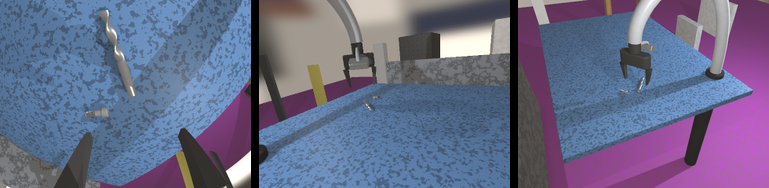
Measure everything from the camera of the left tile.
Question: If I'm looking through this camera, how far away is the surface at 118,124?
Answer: 21.8 centimeters.

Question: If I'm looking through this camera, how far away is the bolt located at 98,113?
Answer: 19.0 centimeters.

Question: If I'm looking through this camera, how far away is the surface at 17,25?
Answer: 12.3 centimeters.

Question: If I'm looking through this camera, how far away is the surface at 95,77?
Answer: 17.3 centimeters.

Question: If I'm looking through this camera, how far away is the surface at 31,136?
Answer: 24.1 centimeters.

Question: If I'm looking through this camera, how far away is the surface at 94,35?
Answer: 14.5 centimeters.

